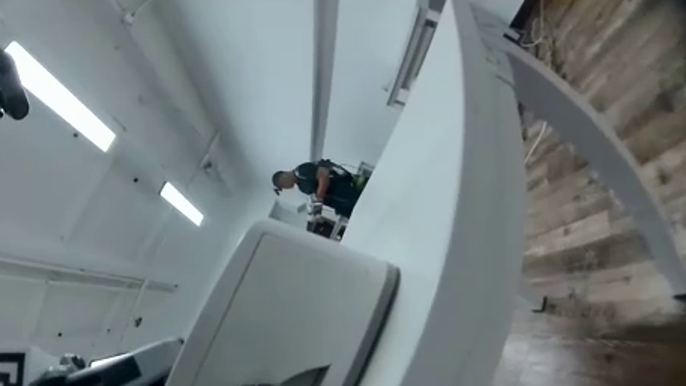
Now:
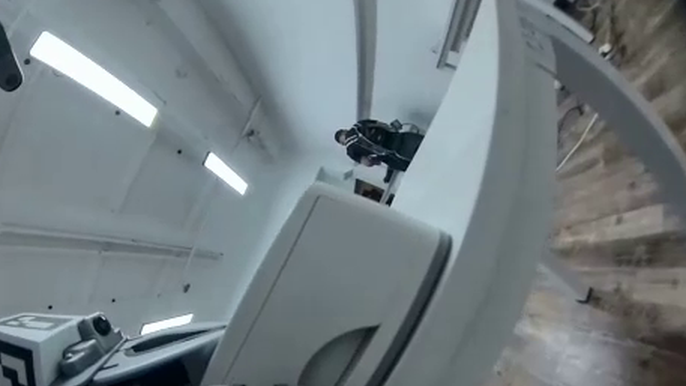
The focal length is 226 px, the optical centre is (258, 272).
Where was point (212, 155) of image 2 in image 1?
[169, 185]
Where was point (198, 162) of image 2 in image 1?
[155, 192]
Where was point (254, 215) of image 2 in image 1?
[209, 248]
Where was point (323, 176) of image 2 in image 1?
[277, 210]
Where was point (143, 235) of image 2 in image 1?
[93, 264]
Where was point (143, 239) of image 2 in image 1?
[93, 269]
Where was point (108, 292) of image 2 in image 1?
[54, 324]
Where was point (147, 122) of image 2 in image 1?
[105, 147]
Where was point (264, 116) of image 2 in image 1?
[222, 149]
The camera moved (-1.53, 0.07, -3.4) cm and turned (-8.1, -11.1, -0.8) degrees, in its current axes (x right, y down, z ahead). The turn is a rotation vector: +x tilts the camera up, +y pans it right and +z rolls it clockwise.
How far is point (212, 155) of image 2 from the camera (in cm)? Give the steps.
In image 1: (169, 185)
Lens distortion: too large to triangulate
Depth ≈ 262.5 cm
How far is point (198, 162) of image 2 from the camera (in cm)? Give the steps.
In image 1: (155, 192)
Lens distortion: too large to triangulate
Depth ≈ 319.7 cm
